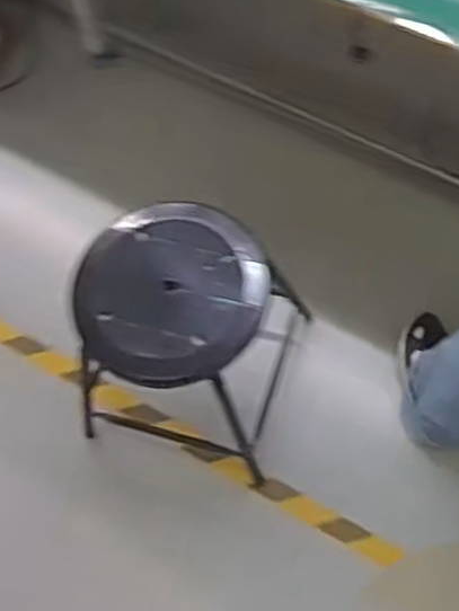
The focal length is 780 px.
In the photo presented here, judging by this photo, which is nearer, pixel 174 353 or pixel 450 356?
pixel 174 353

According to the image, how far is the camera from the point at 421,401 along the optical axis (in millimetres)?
1471

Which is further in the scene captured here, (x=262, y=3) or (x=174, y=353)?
(x=262, y=3)

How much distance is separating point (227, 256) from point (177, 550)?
2.262 ft

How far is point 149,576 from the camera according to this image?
1660 millimetres

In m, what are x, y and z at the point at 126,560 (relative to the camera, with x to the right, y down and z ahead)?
(-0.197, 0.500, 1.652)

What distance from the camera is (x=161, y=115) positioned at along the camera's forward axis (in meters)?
2.290

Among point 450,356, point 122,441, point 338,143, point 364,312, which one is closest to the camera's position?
point 450,356

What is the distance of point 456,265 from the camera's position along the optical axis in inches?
98.75

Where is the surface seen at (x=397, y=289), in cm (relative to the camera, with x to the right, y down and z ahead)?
(57.8, -5.6, 265.3)

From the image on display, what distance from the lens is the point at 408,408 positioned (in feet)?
5.102

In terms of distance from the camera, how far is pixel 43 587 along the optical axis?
1809mm

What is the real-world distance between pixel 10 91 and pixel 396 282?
1.380 meters

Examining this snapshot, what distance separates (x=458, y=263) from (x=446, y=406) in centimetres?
119.6

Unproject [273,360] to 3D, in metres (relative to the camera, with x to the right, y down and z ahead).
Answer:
(0.085, 0.101, 1.489)

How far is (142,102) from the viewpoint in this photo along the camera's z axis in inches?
88.13

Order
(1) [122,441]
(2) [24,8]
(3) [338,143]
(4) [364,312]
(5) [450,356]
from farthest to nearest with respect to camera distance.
(4) [364,312] → (3) [338,143] → (2) [24,8] → (1) [122,441] → (5) [450,356]

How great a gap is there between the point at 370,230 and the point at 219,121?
0.631m

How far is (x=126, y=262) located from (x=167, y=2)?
1095 millimetres

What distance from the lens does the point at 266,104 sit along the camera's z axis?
7.703ft

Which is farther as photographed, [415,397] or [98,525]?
[98,525]

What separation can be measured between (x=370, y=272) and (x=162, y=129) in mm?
876

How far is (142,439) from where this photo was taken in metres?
1.571
